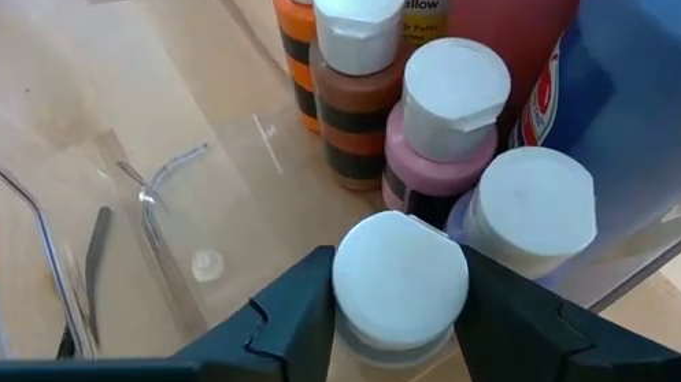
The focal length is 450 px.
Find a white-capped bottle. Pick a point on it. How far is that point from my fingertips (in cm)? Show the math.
Where the fingertips would meet: at (400, 268), depth ≈ 10.9 cm
White-capped bottle: at (400, 282), depth ≈ 8.5 cm
Ahead = object depth - fingertip depth = 8.5 - 10.9 = -2.4 cm
Right of the fingertips ≈ -0.2 cm
Down from the fingertips ≈ -0.1 cm
Distance = √(ahead² + right² + down²) = √((-2.4)² + (-0.2)² + (-0.1)²) = 2.4 cm
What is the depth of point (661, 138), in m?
0.08
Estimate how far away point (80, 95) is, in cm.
23.8
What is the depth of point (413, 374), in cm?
17.5
